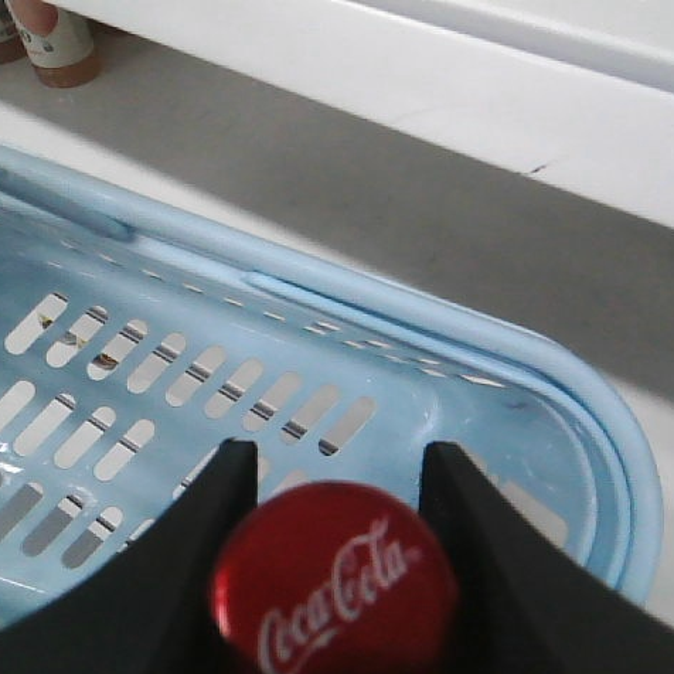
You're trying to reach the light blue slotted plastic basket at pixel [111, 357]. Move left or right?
It's left for the light blue slotted plastic basket at pixel [111, 357].
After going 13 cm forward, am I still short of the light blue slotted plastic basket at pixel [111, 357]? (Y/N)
Y
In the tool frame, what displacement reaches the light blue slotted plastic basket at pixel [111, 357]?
The fingertips will meet the light blue slotted plastic basket at pixel [111, 357] after a gripper-frame move of 11.5 cm to the left, 7.3 cm down and 21.8 cm forward.
